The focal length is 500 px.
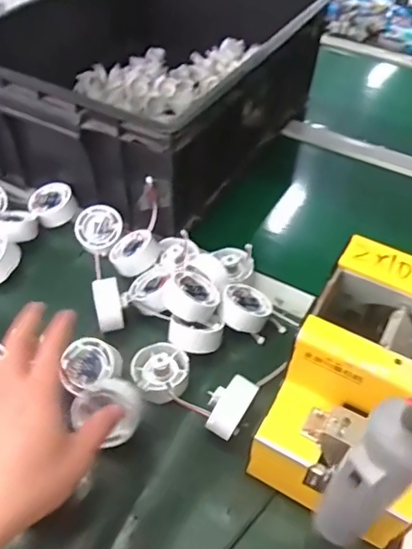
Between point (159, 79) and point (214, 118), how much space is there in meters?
0.251

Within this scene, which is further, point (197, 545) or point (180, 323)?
point (180, 323)

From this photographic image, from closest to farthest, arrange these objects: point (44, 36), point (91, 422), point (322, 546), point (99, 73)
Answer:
point (91, 422) < point (322, 546) < point (44, 36) < point (99, 73)

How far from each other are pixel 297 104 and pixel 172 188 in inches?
15.17

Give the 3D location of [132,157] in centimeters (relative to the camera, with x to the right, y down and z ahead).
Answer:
(-7.9, -12.6, 54.5)

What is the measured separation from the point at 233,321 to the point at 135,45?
0.628 meters

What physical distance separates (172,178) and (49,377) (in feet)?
0.896

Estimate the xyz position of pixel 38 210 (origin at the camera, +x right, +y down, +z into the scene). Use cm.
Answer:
(-21.0, -8.0, 63.1)

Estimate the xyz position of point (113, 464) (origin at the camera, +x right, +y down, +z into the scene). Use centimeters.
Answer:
(-8.0, 16.4, 43.0)

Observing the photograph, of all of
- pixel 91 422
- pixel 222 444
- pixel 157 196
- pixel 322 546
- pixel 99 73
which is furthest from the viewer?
pixel 99 73

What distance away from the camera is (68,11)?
0.746 metres

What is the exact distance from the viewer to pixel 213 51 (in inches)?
35.53

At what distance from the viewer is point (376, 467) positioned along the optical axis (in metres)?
0.219

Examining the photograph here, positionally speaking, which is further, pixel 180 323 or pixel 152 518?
pixel 180 323

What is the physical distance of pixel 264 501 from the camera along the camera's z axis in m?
0.426

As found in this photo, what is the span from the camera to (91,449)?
337mm

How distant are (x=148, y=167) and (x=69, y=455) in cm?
32.6

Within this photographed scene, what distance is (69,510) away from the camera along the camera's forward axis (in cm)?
40.5

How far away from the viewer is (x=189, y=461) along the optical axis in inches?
17.46

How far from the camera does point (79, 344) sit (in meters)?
0.478

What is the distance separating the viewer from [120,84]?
2.565 ft

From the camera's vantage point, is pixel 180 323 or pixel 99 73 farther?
pixel 99 73

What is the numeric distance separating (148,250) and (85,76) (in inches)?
15.65
